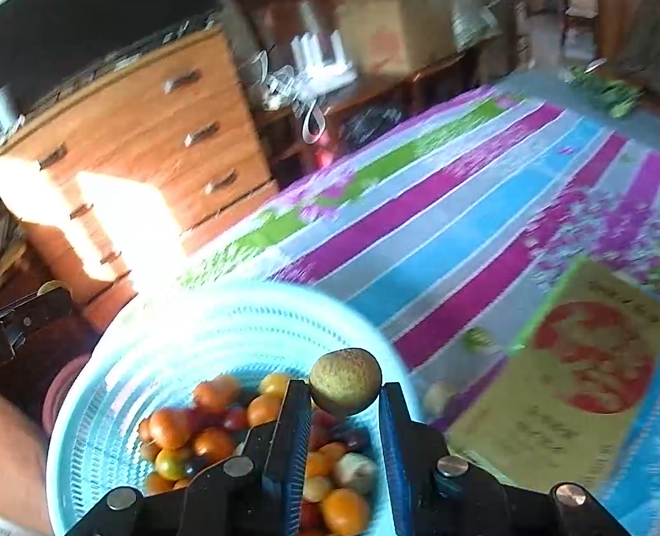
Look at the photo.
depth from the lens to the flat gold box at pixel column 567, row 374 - 253 mm
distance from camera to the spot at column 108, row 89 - 833 mm
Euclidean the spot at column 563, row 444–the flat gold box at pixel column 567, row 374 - 60 mm
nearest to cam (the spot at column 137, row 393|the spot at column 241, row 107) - The spot at column 137, row 393
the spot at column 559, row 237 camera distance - 506 mm
